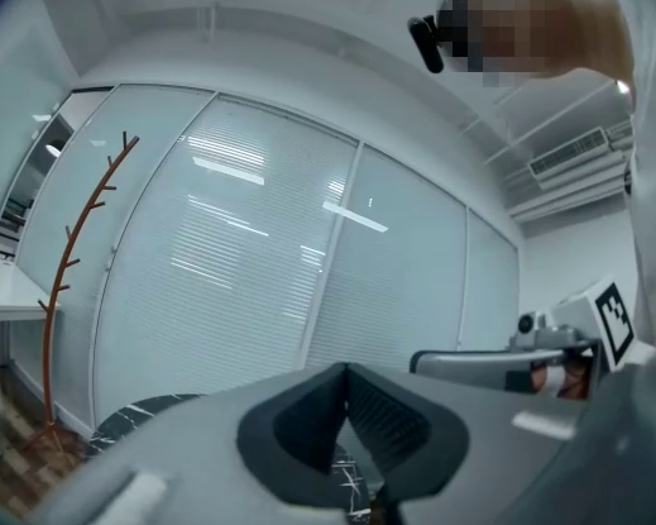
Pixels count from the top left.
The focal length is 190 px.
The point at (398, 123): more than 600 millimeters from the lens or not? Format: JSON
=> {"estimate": true}
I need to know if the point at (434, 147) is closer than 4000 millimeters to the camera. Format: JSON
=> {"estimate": true}
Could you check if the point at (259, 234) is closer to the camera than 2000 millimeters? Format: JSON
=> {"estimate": true}
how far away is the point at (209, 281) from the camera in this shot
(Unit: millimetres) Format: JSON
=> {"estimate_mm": 844}
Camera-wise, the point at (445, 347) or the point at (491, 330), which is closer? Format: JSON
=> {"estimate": "point at (445, 347)"}
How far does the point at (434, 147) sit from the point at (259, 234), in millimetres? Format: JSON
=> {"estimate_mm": 1722}
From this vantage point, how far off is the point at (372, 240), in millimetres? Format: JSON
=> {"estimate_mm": 1136}
